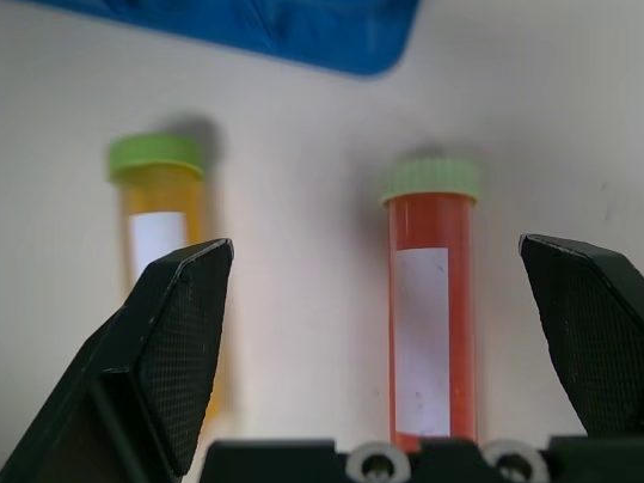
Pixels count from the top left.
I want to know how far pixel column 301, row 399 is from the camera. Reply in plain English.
The camera sees pixel column 301, row 399 at a depth of 17.0cm.
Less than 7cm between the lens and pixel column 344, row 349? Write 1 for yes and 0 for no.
0
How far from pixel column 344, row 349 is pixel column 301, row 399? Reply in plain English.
From pixel column 301, row 399 to pixel column 344, row 349 it is 2.4cm.
